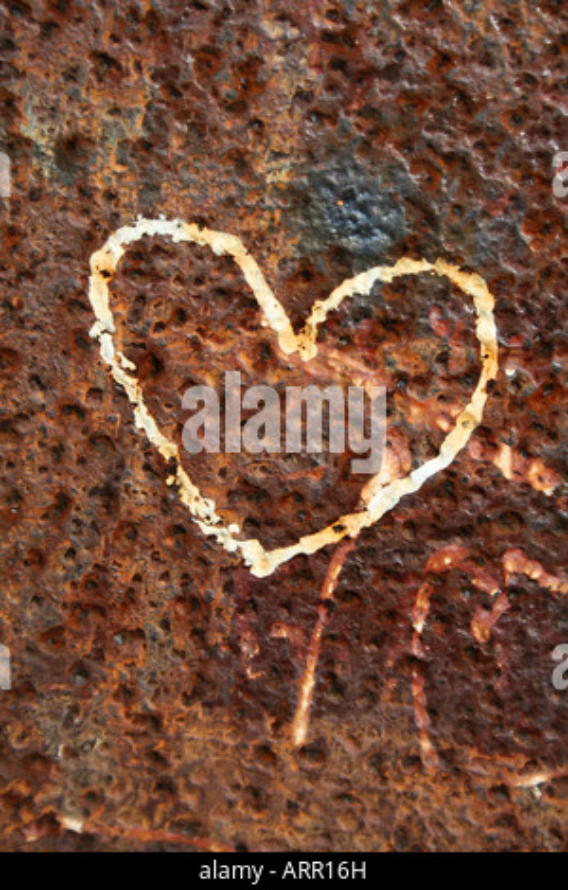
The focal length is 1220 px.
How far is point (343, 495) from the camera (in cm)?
43.7
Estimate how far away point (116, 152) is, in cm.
43.3
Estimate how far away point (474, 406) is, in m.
0.43
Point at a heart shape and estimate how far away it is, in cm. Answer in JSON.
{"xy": [290, 343], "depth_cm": 43.5}
